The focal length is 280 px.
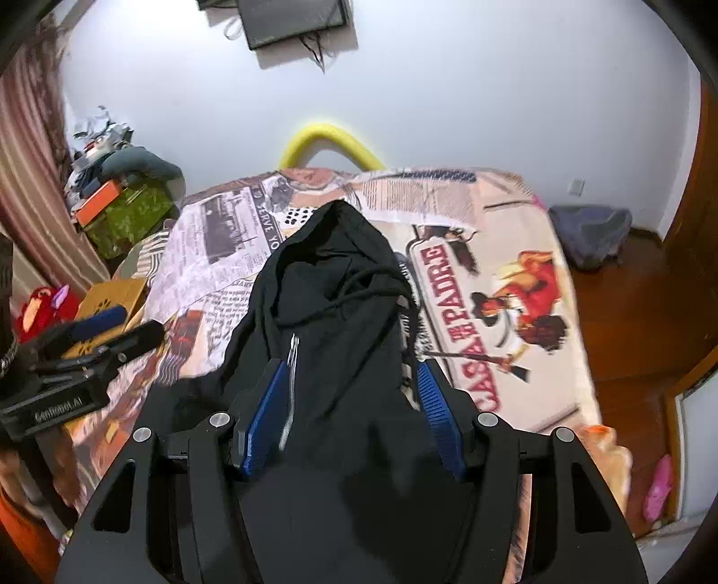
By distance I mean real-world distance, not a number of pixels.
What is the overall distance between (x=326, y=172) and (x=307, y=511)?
22.08 inches

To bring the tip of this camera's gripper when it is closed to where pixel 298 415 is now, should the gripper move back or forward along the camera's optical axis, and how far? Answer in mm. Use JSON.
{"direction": "forward", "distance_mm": 113}

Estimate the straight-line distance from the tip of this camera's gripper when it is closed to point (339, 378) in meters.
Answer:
0.13

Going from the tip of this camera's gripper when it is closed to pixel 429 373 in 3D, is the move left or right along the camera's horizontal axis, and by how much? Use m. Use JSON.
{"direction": "right", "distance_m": 0.030}

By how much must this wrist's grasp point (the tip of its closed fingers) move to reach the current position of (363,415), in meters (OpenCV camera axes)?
(0.011, 0.072, 0.110)

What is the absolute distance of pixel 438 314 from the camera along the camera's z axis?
35.8 centimetres

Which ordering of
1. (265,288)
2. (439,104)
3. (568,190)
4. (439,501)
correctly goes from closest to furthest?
1. (439,501)
2. (265,288)
3. (439,104)
4. (568,190)

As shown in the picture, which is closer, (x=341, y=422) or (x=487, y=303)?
(x=341, y=422)

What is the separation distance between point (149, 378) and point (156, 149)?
4.730 feet

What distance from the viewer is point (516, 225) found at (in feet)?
1.30

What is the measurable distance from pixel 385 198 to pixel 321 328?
0.844ft

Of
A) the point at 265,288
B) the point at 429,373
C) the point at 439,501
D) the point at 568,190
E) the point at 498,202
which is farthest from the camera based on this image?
the point at 568,190

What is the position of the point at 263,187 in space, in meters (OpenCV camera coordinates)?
(-0.177, -0.222, 0.512)

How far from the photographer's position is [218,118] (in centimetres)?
99.7

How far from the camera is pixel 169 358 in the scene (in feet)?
1.24

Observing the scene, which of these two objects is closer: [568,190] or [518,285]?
[518,285]

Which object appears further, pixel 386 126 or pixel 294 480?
pixel 386 126

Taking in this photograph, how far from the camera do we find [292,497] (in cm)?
20.4

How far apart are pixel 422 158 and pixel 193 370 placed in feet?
3.77

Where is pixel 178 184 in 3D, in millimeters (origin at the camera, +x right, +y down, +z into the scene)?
(-1016, -663, 1312)

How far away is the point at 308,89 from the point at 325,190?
2.517 ft

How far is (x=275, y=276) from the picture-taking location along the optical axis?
335 mm

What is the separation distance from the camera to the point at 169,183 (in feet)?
4.27

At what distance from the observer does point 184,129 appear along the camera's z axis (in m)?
1.03

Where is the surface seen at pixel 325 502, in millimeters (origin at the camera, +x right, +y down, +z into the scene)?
(-23, 186, 201)

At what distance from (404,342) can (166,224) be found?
1598mm

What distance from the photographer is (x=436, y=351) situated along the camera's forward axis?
321 mm
